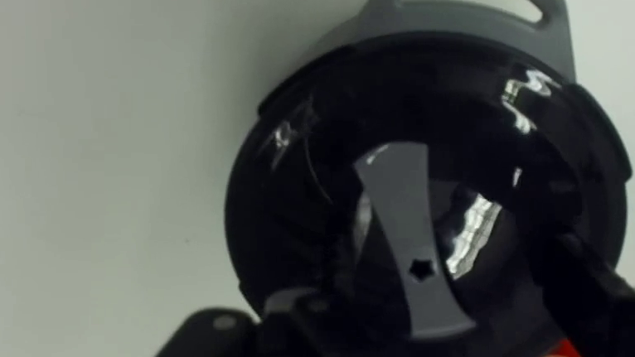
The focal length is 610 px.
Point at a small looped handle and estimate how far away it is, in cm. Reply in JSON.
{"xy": [390, 16], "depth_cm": 14.8}
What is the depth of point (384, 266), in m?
0.154
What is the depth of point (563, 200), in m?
0.155
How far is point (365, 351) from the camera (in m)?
0.101
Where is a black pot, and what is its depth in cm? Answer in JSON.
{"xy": [434, 151], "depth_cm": 14.7}
